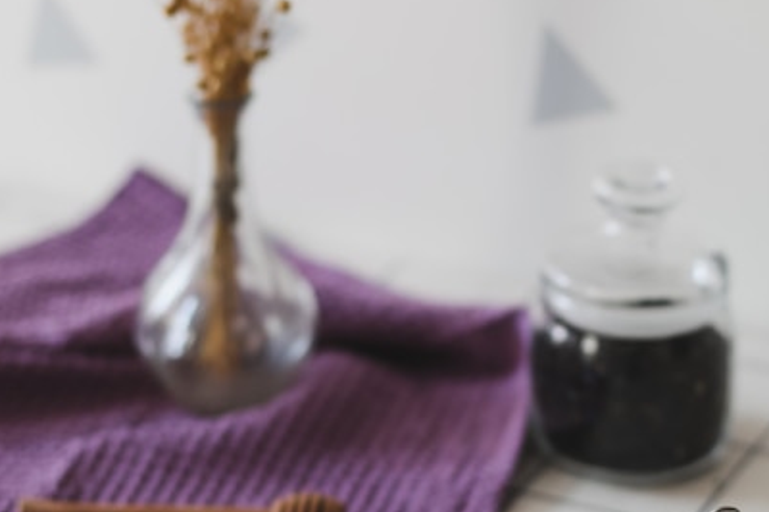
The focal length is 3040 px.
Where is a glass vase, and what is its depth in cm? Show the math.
Position in the image: (225, 291)
Edge pixels: (218, 102), (225, 410)
Size in pixels = sqrt((225 - 218)^2 + (410 - 102)^2) = 308 px
True size ≈ 15.2 cm
Depth = focal length * true size / size in pixels = 3040 * 15.2 / 308 = 150.0 cm
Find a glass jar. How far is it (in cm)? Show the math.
Position in the image: (633, 339)
Edge pixels: (633, 162), (633, 478)
Size in pixels = 478 - 162 = 316 px
True size ≈ 15.1 cm
Depth = focal length * true size / size in pixels = 3040 * 15.1 / 316 = 145.3 cm
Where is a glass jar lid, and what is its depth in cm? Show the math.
Position in the image: (635, 262)
Edge pixels: (608, 168), (656, 335)
Size in pixels = sqrt((656 - 608)^2 + (335 - 168)^2) = 174 px
True size ≈ 8.4 cm
Depth = focal length * true size / size in pixels = 3040 * 8.4 / 174 = 146.8 cm
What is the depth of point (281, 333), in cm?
151.1
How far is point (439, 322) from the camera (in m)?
1.565
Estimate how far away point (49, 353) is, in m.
1.538
